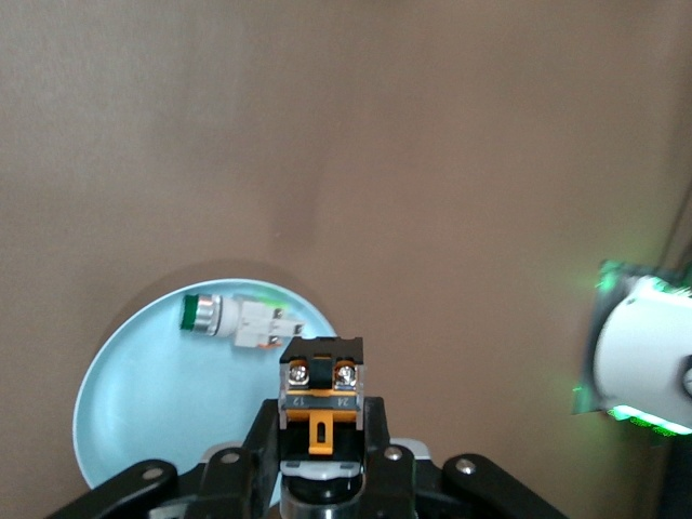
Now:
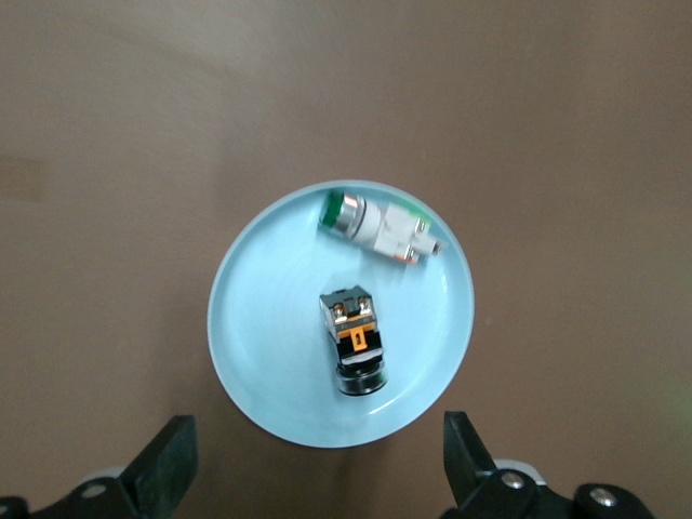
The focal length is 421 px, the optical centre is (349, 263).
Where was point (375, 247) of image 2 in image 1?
[237, 343]
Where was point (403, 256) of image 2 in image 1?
[266, 344]
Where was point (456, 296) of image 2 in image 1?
hidden
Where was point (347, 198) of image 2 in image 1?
[202, 301]
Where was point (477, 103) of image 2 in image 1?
[323, 178]
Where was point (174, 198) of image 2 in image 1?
[18, 328]
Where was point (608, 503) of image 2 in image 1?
on the gripper
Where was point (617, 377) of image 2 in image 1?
[485, 387]
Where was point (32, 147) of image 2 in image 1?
out of view
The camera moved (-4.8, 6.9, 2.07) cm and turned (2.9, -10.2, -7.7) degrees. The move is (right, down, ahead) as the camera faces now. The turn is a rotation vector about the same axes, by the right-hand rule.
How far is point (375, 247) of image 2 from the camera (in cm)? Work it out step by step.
Same point in image 1: (237, 343)
Lens distortion: small
With the camera's turn undone = (237, 343) rotated by (-2.9, 10.2, 7.7) degrees = (303, 352)
Parallax in y = 352 - 247 = 105 px
Pixels from centre = 352 - 263 = 89 px
Depth = (focal length · move down - pixels from centre · move ahead) / parallax = (421 · 6.9 - 89 · 2.07) / 105 = (2904.9 - 184.23) / 105 = 2720.67 / 105 = 25.9 cm
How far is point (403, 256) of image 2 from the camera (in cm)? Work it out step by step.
Same point in image 1: (266, 344)
Lens distortion: small
With the camera's turn undone = (266, 344) rotated by (-2.9, 10.2, 7.7) degrees = (330, 358)
Parallax in y = 358 - 256 = 102 px
Pixels from centre = 358 - 263 = 95 px
Depth = (focal length · move down - pixels from centre · move ahead) / parallax = (421 · 6.9 - 95 · 2.07) / 102 = (2904.9 - 196.65) / 102 = 2708.25 / 102 = 26.6 cm
